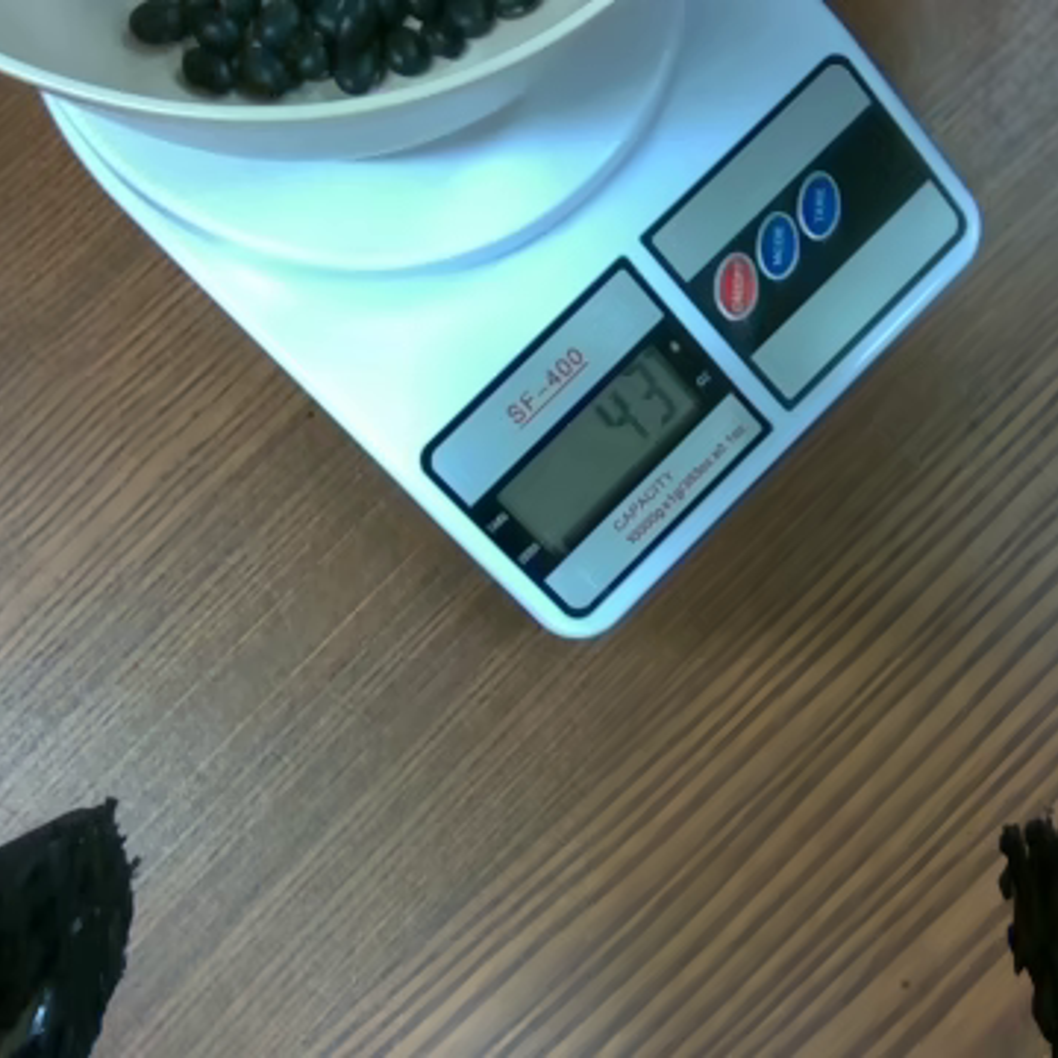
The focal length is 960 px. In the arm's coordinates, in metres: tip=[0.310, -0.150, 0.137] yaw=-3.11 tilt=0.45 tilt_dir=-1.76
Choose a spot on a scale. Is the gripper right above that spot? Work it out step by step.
Scale: pixel (574, 298)
Where the gripper would land: (527, 650)
Offset right in the image ≈ 0.010 m
Offset up in the image ≈ 0.085 m
Image right, in the arm's axes = (cos(yaw), sin(yaw)) = (cos(-3.11), sin(-3.11)) = (-1.000, -0.032)
Image up, in the arm's axes = (-sin(yaw), cos(yaw)) = (0.032, -1.000)
Move = offset right * image right + offset up * image up = 0.010 * (-1.000, -0.032) + 0.085 * (0.032, -1.000) = (-0.007, -0.085) m
New position = tip + move = (0.310, -0.150) + (-0.007, -0.085) = (0.303, -0.235) m
Length of the move = sqrt((-0.007)^2 + (-0.085)^2) = 0.085 m
Lined up (within 0.02 m)? 0.085 >= 0.02, so no
